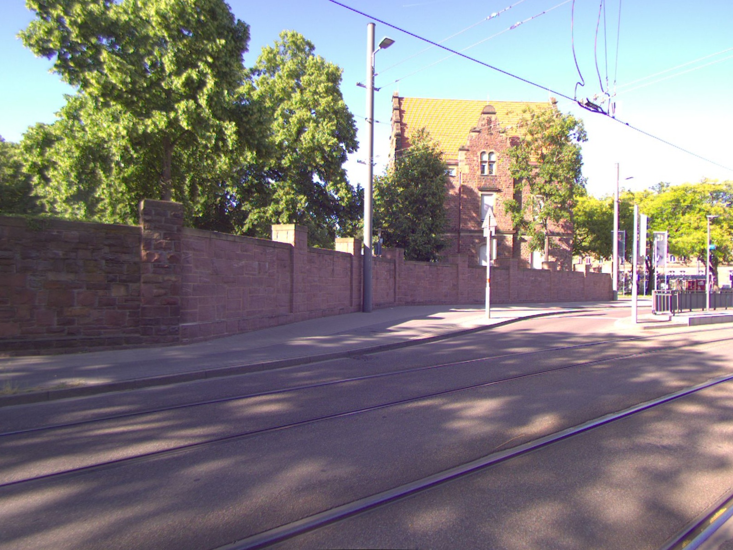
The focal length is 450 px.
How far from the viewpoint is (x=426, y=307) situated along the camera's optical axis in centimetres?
1912

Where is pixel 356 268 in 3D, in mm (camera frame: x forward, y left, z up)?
(17052, 364, 237)

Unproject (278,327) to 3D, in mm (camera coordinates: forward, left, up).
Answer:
(11229, 2191, -1266)

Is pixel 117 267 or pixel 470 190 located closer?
pixel 117 267

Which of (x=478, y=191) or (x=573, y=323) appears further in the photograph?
(x=478, y=191)

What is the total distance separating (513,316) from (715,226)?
139ft

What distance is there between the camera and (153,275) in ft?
29.1

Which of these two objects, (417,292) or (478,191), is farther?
(478,191)

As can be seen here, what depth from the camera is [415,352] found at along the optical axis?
9144mm

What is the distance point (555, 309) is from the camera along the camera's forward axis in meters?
21.9

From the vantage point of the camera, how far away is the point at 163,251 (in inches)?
352

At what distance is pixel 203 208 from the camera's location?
3605cm

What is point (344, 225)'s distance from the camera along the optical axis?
34117mm

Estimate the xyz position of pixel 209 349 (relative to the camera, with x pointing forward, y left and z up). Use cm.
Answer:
(840, 291, -133)

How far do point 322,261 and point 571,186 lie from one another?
30165mm

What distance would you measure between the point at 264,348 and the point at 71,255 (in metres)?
3.82

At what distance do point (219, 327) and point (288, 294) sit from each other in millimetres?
3029

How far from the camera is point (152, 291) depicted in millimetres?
8886

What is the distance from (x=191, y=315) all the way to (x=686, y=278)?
83.7 meters

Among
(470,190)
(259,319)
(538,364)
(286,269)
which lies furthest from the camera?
(470,190)

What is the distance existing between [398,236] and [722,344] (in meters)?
17.8

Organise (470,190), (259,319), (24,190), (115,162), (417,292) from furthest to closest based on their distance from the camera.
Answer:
1. (24,190)
2. (470,190)
3. (417,292)
4. (115,162)
5. (259,319)

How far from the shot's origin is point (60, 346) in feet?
26.5
